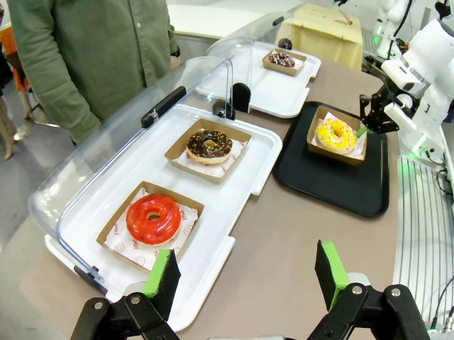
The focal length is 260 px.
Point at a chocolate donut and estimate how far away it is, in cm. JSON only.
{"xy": [208, 146], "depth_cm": 51.7}
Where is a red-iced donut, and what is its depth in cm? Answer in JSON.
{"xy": [149, 230], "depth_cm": 38.6}
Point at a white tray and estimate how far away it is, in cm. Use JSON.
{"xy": [142, 162], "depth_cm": 52.4}
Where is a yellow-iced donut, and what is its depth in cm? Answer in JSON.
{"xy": [336, 136], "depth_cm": 53.6}
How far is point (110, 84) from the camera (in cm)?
54.4
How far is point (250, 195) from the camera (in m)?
0.489
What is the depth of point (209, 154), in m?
0.505
